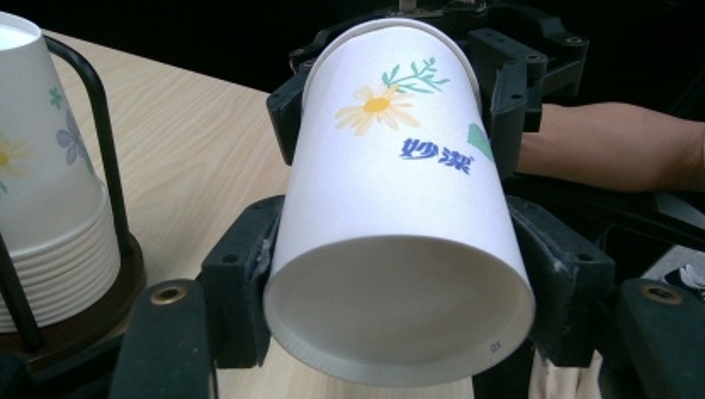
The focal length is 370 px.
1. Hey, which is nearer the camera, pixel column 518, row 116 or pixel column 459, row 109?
Closer: pixel column 459, row 109
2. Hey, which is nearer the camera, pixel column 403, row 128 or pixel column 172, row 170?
Closer: pixel column 403, row 128
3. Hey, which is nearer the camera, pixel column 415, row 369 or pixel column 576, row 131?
Closer: pixel column 415, row 369
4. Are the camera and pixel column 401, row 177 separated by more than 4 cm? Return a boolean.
True
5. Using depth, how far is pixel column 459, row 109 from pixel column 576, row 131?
They're about 31.0 cm apart.
